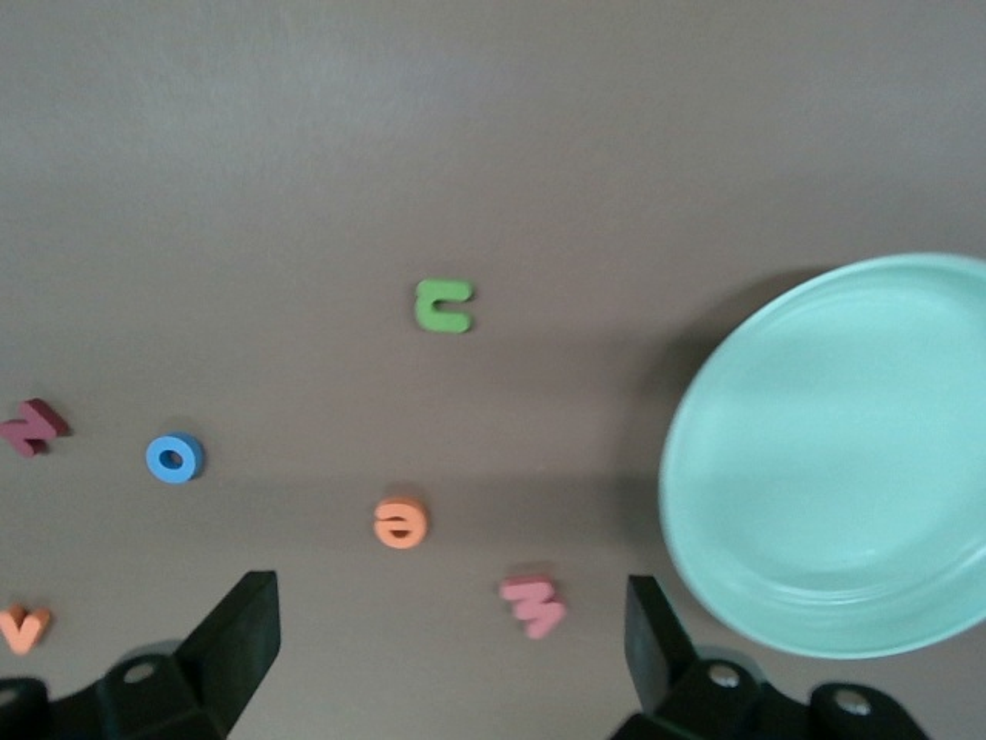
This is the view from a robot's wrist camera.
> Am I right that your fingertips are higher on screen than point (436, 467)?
No.
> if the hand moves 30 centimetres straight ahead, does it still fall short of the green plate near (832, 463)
no
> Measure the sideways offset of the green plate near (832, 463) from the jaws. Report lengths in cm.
To line the gripper up with the green plate near (832, 463), it needs to move 17.8 centimetres right.
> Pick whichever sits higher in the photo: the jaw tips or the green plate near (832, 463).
In the photo, the green plate near (832, 463) appears higher than the jaw tips.
